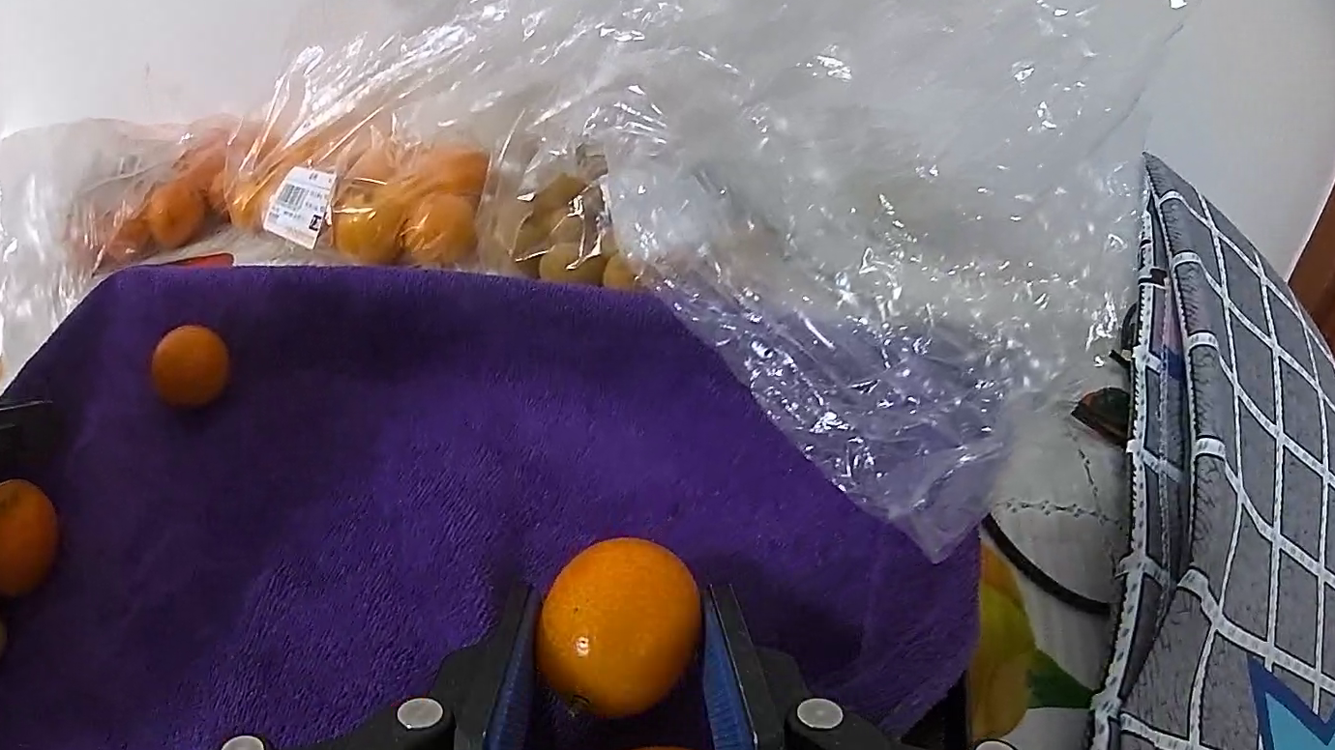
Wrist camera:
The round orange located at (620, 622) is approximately 3.0cm in width.
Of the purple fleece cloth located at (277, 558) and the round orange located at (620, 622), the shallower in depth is the round orange.
